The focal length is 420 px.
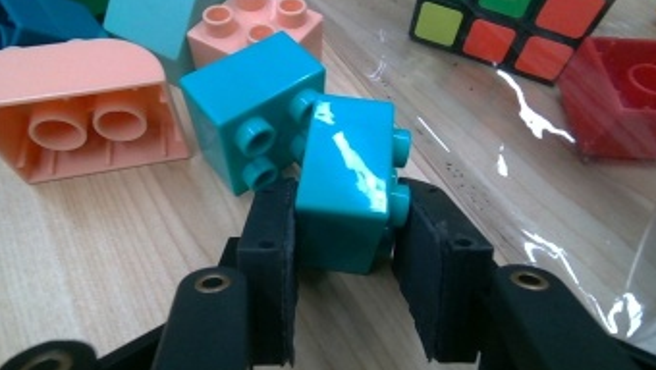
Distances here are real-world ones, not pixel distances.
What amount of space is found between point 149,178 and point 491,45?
0.396 ft

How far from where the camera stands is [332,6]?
0.553 ft

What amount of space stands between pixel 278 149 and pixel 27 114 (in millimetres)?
66

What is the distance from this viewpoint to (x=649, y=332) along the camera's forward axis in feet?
0.340

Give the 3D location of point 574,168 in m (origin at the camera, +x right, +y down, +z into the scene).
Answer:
(0.076, -0.005, 0.132)

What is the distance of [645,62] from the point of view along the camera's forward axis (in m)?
0.128

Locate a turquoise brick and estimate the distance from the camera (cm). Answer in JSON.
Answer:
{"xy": [346, 184], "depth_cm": 7.9}

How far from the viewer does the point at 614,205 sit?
126mm

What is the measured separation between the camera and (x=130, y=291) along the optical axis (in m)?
0.103

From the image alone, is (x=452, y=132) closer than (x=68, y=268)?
No

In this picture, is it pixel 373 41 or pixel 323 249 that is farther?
pixel 373 41

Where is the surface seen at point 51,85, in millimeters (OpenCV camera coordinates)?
(-65, -23, 96)

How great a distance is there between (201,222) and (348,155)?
0.053 meters

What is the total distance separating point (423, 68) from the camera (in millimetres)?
152

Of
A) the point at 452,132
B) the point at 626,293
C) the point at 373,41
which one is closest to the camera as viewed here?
the point at 626,293

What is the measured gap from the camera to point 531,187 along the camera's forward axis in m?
0.127

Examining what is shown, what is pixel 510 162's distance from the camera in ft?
0.432

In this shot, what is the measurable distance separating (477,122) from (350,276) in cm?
6.9
